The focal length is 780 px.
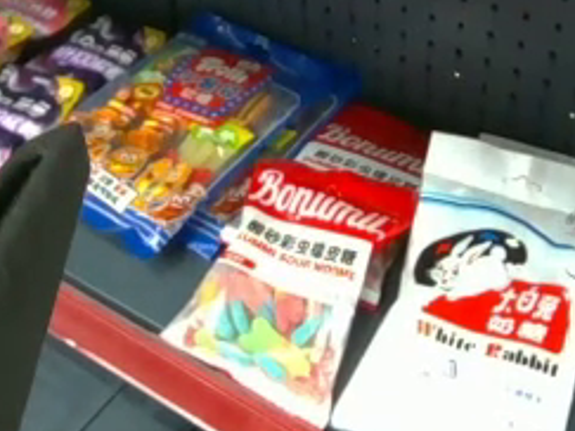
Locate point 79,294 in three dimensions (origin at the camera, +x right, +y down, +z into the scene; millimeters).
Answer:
(-144, 56, 554)

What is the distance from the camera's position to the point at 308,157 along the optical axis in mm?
622

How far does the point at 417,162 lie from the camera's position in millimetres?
613

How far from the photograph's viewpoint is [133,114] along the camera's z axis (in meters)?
0.649

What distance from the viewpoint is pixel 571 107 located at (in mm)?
590

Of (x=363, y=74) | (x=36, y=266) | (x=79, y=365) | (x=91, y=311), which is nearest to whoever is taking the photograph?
(x=36, y=266)

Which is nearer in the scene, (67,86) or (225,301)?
(225,301)

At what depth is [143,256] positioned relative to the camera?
57.6 cm

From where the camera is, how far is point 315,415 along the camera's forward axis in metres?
0.487

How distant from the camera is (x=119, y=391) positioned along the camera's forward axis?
3.131 feet

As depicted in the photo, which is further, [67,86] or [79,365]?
[79,365]

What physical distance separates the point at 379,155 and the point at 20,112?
319 mm

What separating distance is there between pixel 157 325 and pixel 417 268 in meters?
0.183

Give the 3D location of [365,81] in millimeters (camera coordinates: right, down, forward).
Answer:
(72, -119, 691)

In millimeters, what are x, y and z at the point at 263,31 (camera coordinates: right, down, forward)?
(-20, -170, 720)

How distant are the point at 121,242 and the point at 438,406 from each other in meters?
0.264

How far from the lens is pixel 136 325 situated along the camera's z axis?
540 mm

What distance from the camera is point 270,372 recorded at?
1.650 feet

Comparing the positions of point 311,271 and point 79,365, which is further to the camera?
point 79,365

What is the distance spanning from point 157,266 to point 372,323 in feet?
0.544

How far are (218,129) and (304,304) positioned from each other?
18.5 cm

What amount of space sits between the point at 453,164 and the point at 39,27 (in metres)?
0.460

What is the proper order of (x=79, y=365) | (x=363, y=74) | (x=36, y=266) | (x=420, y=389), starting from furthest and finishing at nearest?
1. (x=79, y=365)
2. (x=363, y=74)
3. (x=420, y=389)
4. (x=36, y=266)
